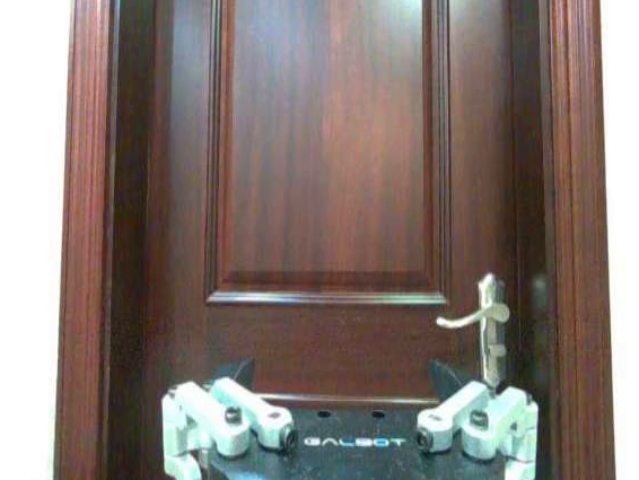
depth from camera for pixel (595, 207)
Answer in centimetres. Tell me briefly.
Depth: 50.3 centimetres.
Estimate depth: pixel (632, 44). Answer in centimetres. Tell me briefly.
Close to 52.8 centimetres.
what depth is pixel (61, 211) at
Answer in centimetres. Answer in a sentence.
That's 60.5 centimetres.
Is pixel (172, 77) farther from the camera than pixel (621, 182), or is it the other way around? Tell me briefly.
Looks like pixel (172, 77).
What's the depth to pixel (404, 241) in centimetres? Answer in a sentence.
I'd estimate 64.2 centimetres.
